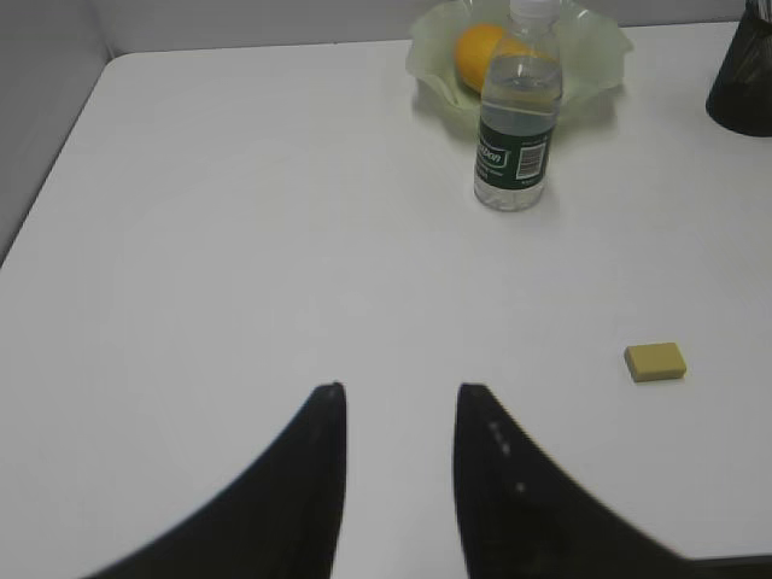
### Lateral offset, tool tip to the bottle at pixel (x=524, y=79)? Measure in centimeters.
9.2 cm to the right

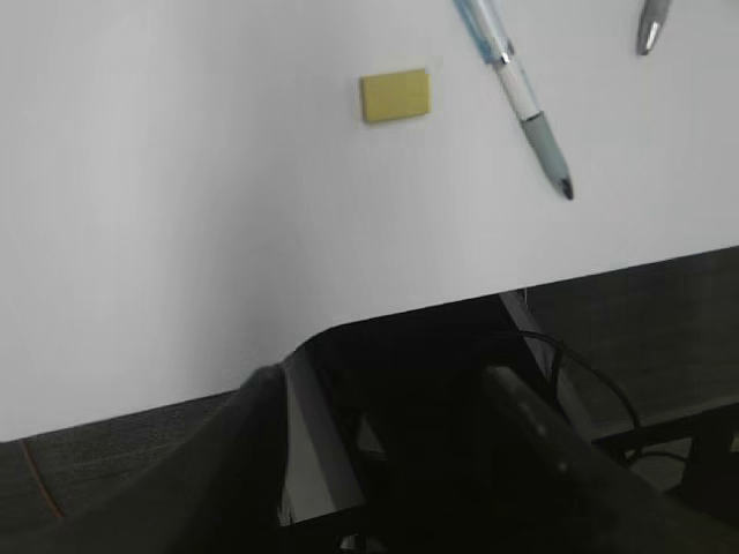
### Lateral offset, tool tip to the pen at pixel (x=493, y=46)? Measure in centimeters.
5.6 cm to the right

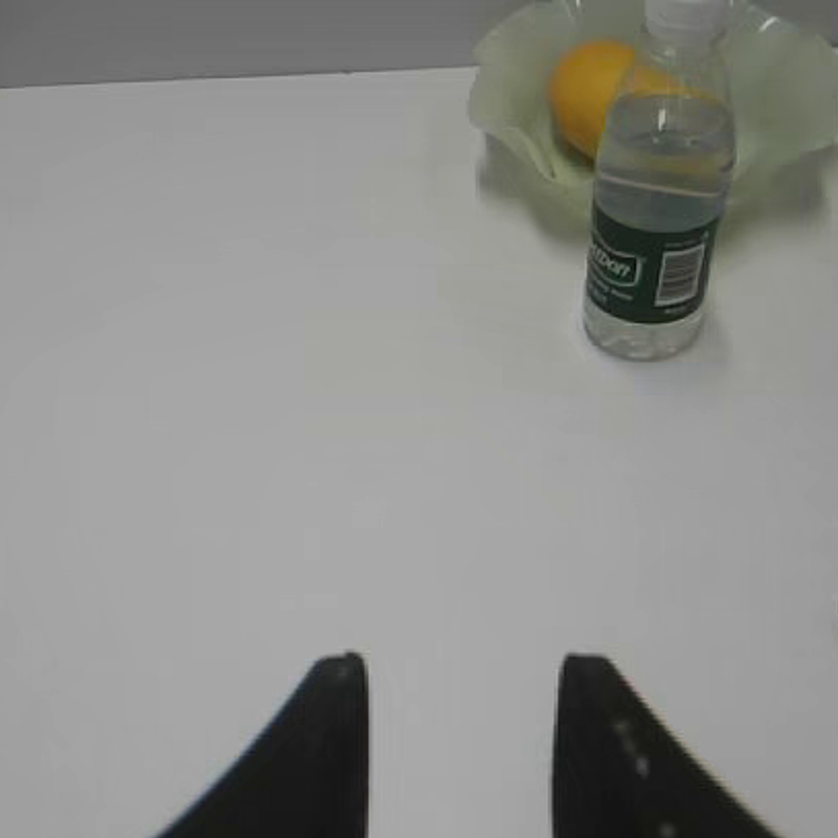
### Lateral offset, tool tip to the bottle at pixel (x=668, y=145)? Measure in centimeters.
9.0 cm to the right

